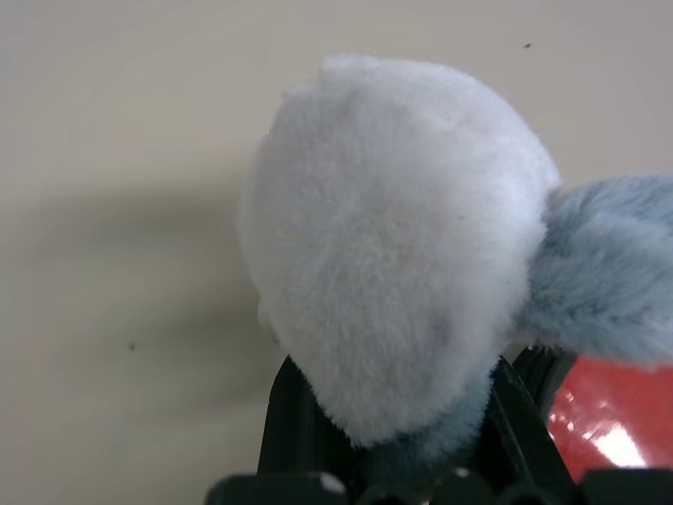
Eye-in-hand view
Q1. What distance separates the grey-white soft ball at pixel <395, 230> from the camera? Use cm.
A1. 5.9 centimetres

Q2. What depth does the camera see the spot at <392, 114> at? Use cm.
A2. 6.4 centimetres

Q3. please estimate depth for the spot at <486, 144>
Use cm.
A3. 6.1 centimetres

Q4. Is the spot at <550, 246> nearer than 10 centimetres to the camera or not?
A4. Yep

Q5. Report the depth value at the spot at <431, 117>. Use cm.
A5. 6.3 centimetres

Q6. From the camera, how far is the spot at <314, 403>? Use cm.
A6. 6.4 centimetres

